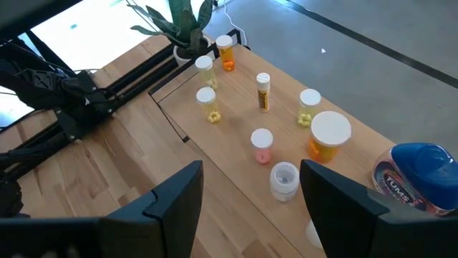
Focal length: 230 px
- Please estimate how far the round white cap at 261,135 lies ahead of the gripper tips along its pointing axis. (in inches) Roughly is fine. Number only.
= 7
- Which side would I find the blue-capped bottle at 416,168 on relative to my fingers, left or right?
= right
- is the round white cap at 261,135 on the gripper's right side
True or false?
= true
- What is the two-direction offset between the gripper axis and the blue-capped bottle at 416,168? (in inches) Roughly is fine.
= 6 to the right; 2 down
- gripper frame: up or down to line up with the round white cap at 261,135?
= down
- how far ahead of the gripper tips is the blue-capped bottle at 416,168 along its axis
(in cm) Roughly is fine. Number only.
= 9
